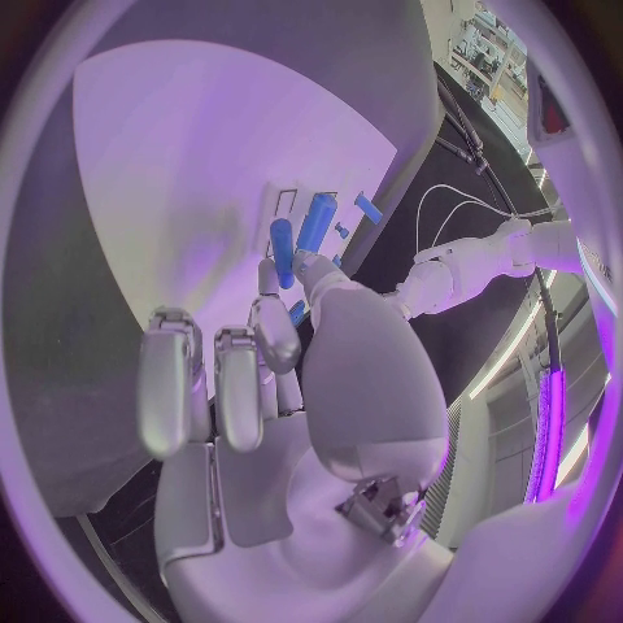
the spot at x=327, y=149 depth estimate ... 0.131 m.
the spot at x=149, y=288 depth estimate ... 0.087 m.
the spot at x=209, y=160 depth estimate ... 0.072 m.
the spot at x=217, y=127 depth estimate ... 0.063 m.
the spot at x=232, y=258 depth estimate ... 0.136 m.
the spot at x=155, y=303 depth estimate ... 0.095 m.
